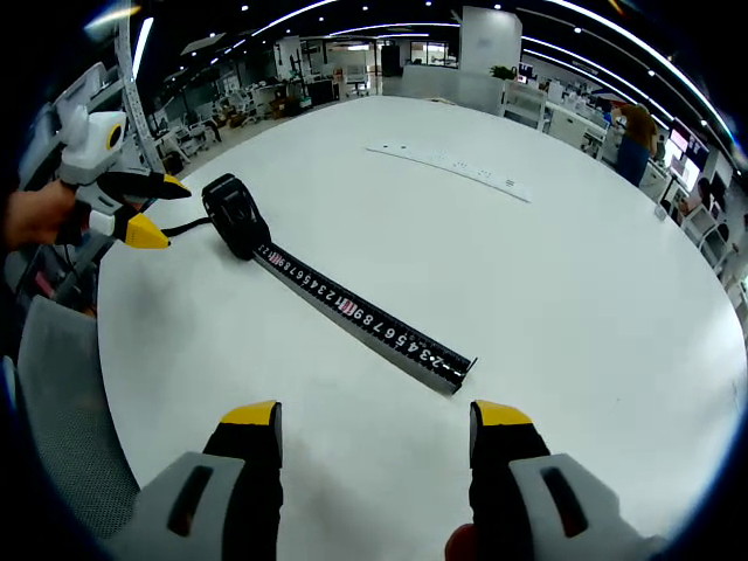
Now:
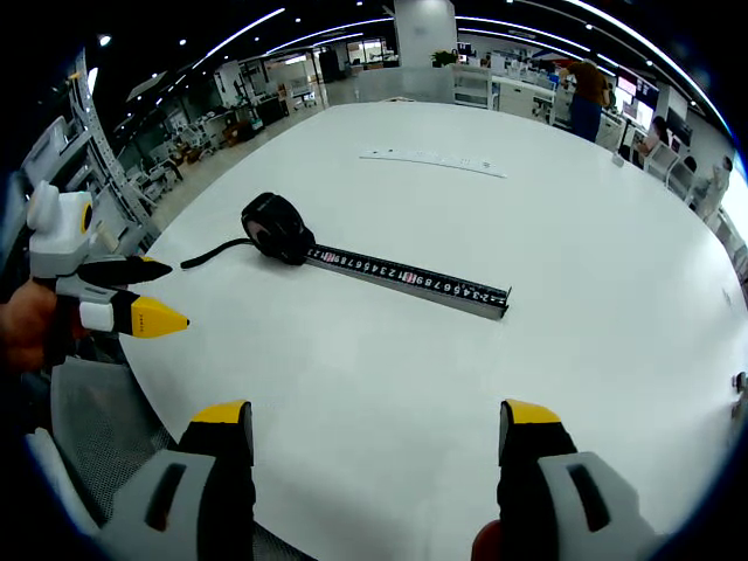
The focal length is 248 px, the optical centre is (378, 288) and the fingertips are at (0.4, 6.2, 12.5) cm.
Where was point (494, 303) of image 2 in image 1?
[447, 375]
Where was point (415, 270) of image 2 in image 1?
[356, 299]
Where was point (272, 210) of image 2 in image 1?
[223, 194]
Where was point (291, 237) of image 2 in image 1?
[237, 227]
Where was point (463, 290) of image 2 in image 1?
[410, 343]
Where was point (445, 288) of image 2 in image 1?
[387, 333]
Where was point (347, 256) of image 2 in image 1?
[292, 262]
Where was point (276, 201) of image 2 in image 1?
[231, 185]
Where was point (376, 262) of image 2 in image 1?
[318, 277]
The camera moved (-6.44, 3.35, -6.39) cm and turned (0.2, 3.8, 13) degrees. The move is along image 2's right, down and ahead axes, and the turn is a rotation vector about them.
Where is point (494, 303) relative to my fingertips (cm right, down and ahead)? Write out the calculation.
Match in image 1: (447, 375)
Lens distortion: small
Without the rotation = (447, 375) rotated by (-0.2, -3.8, -13) degrees = (447, 359)
Parallax in y = 359 - 303 = 56 px
Pixels from centre = 359 - 288 = 71 px
Depth = (focal length · move down - pixels from centre · move ahead) / parallax = (248 · 3.35 - 71 · (-6.39)) / 56 = (830.8 - (-453.69)) / 56 = 1284.49 / 56 = 22.9 cm
Right of the camera ≈ 11.7 cm
Down from the camera ≈ 1.5 cm
From the fingertips = (right, down, depth) - fingertips = (11.7, 1.5, 22.9) - (0.4, 6.2, 12.5) = (11.3, -4.7, 10.4) cm
Between the fingers? no
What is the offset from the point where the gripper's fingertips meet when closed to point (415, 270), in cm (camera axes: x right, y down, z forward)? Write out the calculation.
Match in image 1: (356, 299)
Lens distortion: small
Without the rotation = (356, 299) rotated by (-0.2, -3.8, -13) degrees = (343, 307)
Parallax in x = 343 - 415 = -72 px
Pixels from centre = 343 - 378 = -35 px
Depth = (focal length · move right - pixels from centre · move ahead) / parallax = (248 · (-6.44) - (-35) · (-6.39)) / (-72) = (-1597.12 - 223.65) / (-72) = -1820.77 / (-72) = 25.3 cm
Right of the camera = (x - centre x) · depth / focal length = (415 - 378) · 25.3 / 248 = 3.8 cm
Down from the camera = (y - centre y) · depth / focal length = (270 - 288) · 25.3 / 248 = -1.8 cm
From the fingertips = (right, down, depth) - fingertips = (3.8, -1.8, 25.3) - (0.4, 6.2, 12.5) = (3.4, -8.0, 12.8) cm
Between the fingers? no
